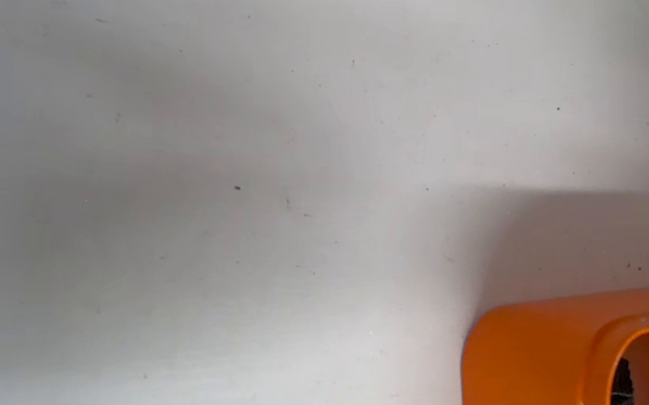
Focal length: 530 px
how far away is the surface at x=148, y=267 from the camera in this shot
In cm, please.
15.2 cm.
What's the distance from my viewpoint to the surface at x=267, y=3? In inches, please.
6.9 in.
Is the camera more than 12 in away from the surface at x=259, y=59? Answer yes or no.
No.
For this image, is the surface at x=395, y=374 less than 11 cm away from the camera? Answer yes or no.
No.
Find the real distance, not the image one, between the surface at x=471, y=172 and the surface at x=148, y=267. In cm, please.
11.9 cm.
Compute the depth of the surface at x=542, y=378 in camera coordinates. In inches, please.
6.1 in.
